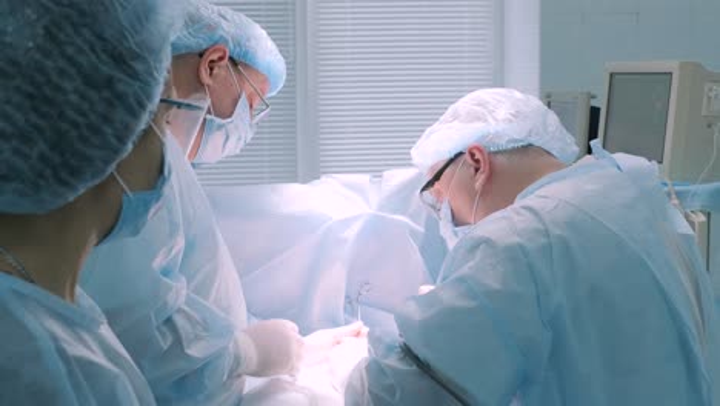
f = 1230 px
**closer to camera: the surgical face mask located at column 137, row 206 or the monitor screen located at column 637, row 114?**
The surgical face mask

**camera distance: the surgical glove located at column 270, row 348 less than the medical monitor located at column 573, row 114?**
Yes

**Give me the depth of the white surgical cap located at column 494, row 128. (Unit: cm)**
Approximately 206.4 centimetres

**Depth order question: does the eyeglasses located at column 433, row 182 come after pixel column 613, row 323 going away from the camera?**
Yes

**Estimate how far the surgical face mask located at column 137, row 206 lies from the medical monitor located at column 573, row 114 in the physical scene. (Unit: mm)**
Approximately 1497 millimetres

